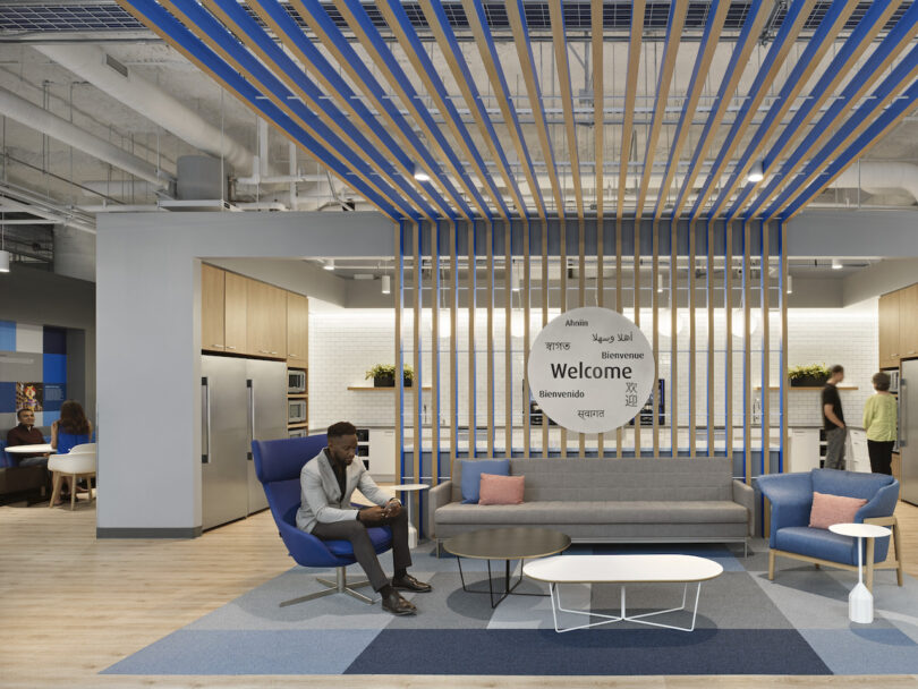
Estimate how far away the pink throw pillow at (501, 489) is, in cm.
682.8
